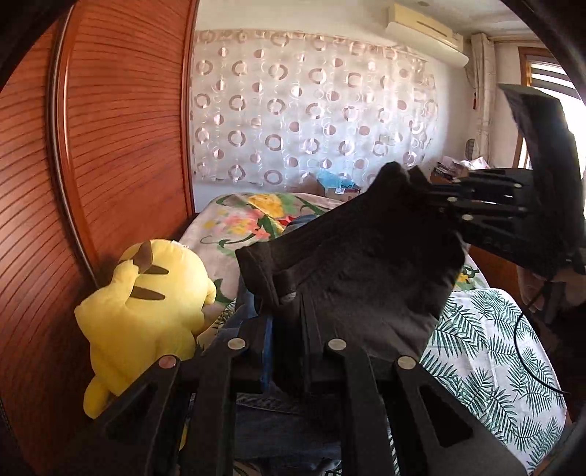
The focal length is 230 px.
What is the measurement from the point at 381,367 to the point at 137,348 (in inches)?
13.83

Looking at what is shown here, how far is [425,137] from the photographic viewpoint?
1.508 metres

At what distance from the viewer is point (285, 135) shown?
62.18 inches

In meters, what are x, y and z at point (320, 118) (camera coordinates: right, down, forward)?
(0.247, -0.971, 1.508)

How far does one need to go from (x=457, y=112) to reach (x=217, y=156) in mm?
2179

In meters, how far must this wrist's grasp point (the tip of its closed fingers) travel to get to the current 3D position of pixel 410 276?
0.110

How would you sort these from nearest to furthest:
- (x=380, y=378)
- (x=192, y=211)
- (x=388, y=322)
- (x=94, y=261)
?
1. (x=380, y=378)
2. (x=388, y=322)
3. (x=94, y=261)
4. (x=192, y=211)

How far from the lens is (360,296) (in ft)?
0.510

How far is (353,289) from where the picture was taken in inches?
6.19

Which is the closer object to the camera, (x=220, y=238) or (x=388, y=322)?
(x=388, y=322)

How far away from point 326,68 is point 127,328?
72.63 inches

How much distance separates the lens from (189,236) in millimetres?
752

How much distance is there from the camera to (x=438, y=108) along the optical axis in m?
1.357

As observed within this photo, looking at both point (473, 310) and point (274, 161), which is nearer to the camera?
point (473, 310)

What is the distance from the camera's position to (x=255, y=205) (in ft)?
3.348

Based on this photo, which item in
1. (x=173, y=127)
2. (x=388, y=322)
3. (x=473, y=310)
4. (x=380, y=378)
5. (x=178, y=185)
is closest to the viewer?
(x=380, y=378)

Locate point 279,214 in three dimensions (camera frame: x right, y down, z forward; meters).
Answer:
(-0.037, -0.146, 0.999)

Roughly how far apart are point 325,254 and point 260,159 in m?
1.688

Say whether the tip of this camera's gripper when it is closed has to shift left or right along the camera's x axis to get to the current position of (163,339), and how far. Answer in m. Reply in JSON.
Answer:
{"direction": "left", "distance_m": 0.205}

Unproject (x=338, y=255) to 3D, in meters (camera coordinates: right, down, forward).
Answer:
(0.038, 0.006, 0.168)

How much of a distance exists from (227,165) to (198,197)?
398 millimetres

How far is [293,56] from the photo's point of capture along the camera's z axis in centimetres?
122.8

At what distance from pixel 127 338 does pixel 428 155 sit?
221.0cm

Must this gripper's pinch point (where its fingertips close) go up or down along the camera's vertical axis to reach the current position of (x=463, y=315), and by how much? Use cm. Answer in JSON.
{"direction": "down", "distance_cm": 8.9}

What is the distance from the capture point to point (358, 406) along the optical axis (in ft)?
0.154

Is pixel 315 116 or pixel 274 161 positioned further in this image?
pixel 274 161

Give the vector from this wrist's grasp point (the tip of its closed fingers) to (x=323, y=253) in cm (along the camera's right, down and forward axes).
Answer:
(2.6, -3.1, 3.5)
